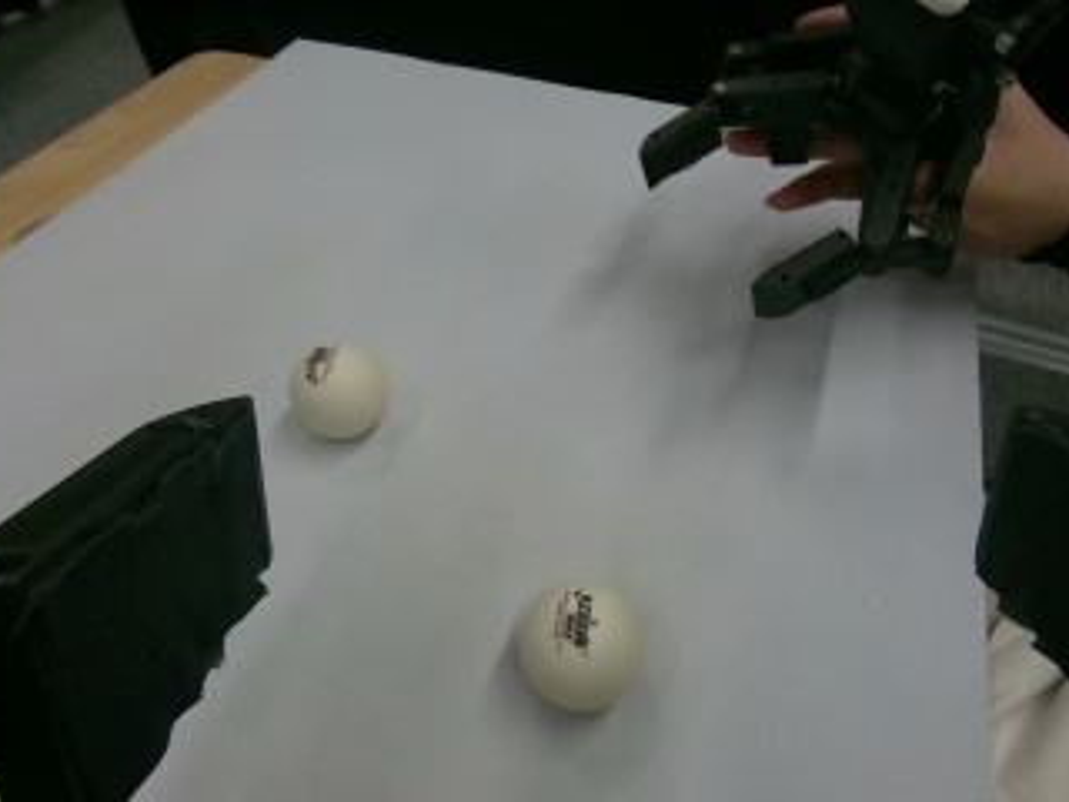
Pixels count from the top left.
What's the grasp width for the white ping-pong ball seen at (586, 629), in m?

0.038m

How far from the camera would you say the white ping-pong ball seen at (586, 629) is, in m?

0.214m

